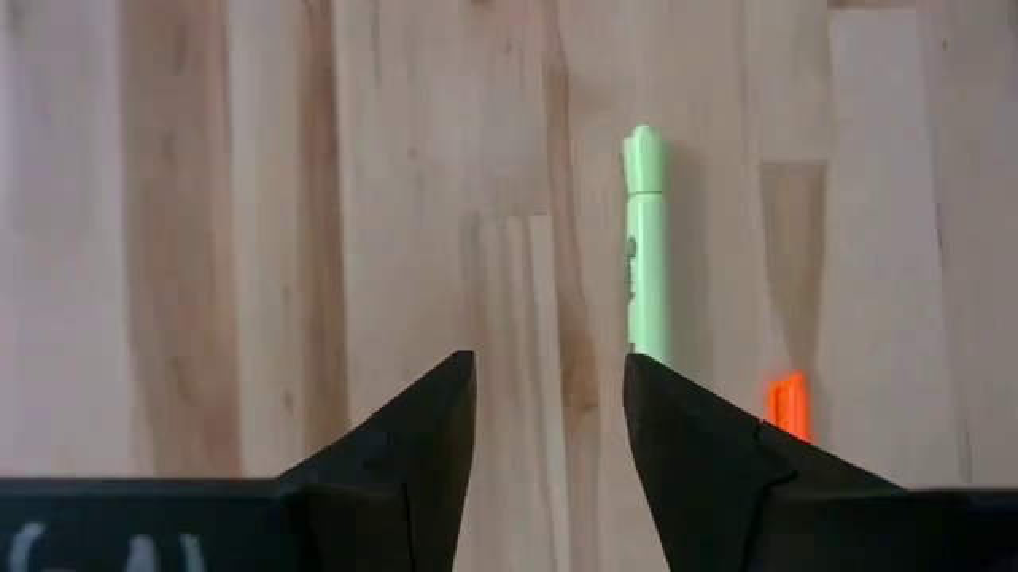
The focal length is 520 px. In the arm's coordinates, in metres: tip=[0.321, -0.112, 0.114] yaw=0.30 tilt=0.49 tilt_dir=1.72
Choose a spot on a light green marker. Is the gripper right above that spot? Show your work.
Light green marker: pixel (644, 150)
Spot straight below the gripper: (518, 371)
Offset right in the image ≈ 0.050 m
Offset up in the image ≈ 0.088 m
Image right, in the arm's axes = (cos(yaw), sin(yaw)) = (cos(0.30), sin(0.30)) = (0.955, 0.296)
Image up, in the arm's axes = (-sin(yaw), cos(yaw)) = (-0.296, 0.955)
Move = offset right × image right + offset up × image up = 0.050 × (0.955, 0.296) + 0.088 × (-0.296, 0.955) = (0.022, 0.099) m
Target = tip + move = (0.321, -0.112) + (0.022, 0.099) = (0.343, -0.013) m
Length of the move = √(0.022² + 0.099²) = 0.101 m
Lined up (within 0.02 m)? 0.101 ≥ 0.02, so no
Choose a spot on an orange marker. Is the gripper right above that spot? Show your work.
Orange marker: pixel (789, 396)
Spot straight below the gripper: (518, 371)
Offset right in the image ≈ 0.116 m
Offset up in the image ≈ -0.012 m
Image right, in the arm's axes = (cos(yaw), sin(yaw)) = (cos(0.30), sin(0.30)) = (0.955, 0.296)
Image up, in the arm's axes = (-sin(yaw), cos(yaw)) = (-0.296, 0.955)
Move = offset right × image right + offset up × image up = 0.116 × (0.955, 0.296) + (-0.012) × (-0.296, 0.955) = (0.114, 0.023) m
Target = tip + move = (0.321, -0.112) + (0.114, 0.023) = (0.435, -0.089) m
Length of the move = √(0.114² + 0.023²) = 0.116 m
Lined up (within 0.02 m)? 0.116 ≥ 0.02, so no
